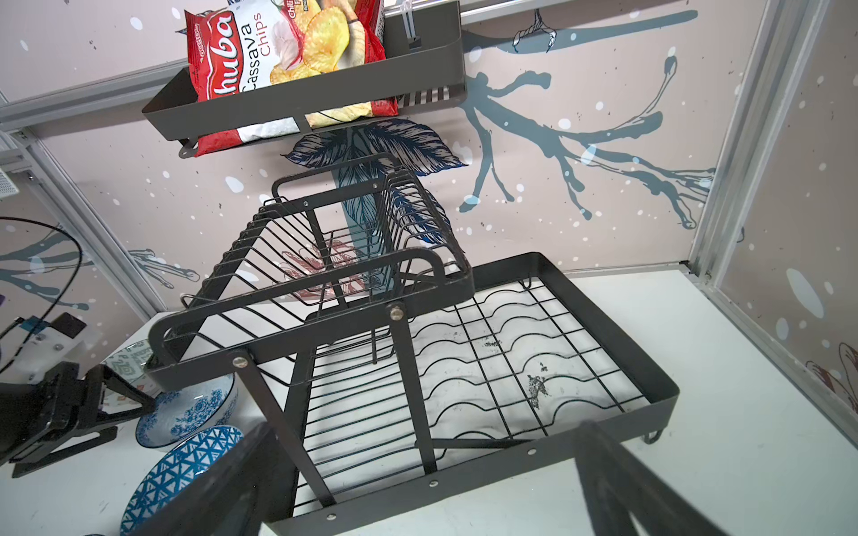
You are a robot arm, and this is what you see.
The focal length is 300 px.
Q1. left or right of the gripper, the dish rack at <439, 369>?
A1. Right

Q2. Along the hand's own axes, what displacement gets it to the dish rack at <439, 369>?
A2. Right 2.1 centimeters, then down 22.5 centimeters, then forward 25.2 centimeters

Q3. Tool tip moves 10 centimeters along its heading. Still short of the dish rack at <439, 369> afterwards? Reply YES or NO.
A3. YES

